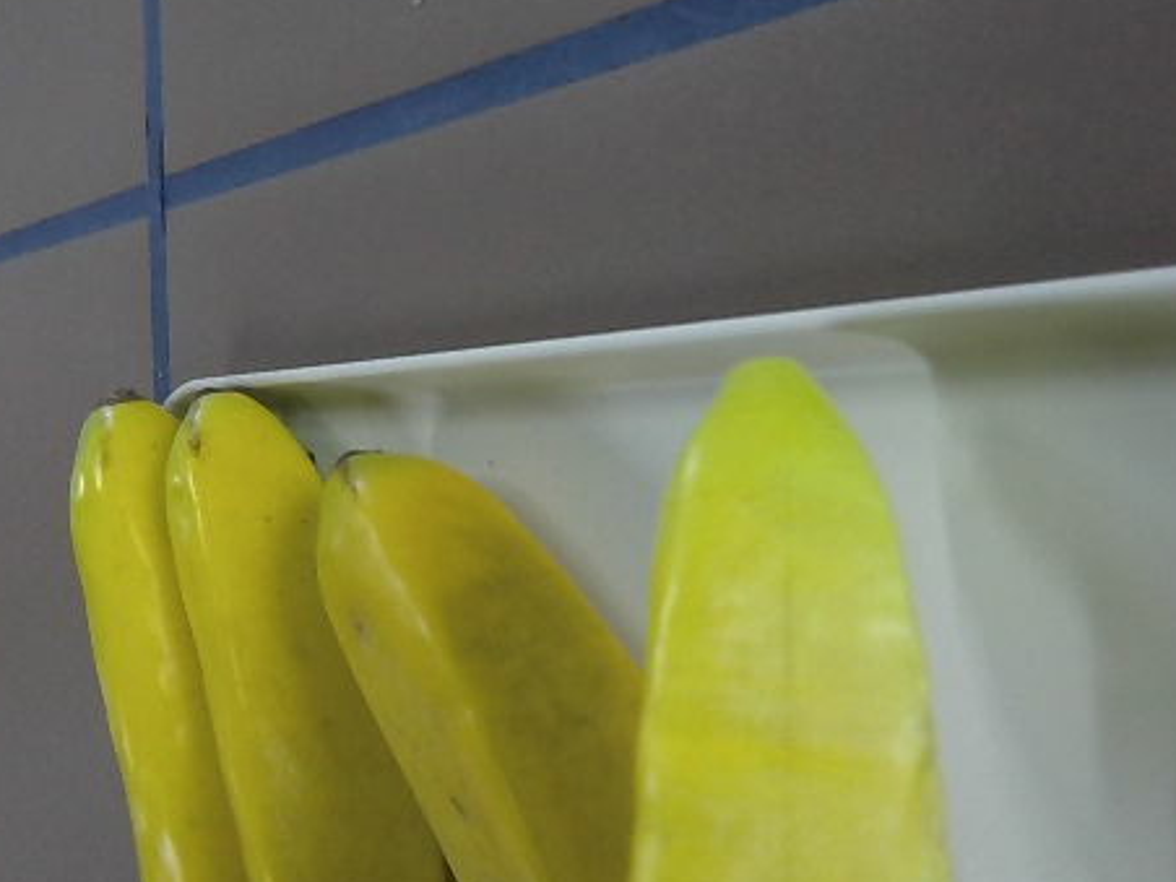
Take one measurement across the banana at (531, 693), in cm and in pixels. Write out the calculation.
Real size ≈ 4.5 cm
Opposite edges: (398, 758), (623, 649)
Apparent size = √((623 - 398)² + (758 - 649)²) = 250 px
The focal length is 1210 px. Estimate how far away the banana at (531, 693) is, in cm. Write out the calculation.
Depth = focal length × real size / apparent size = 1210 × 4.5 / 250 = 21.8 cm
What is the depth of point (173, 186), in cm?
34.6
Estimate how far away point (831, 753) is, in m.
0.131
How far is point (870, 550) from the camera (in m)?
0.146
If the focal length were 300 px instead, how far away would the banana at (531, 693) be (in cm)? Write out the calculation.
Depth = focal length × real size / apparent size = 300 × 4.5 / 250 = 5.4 cm
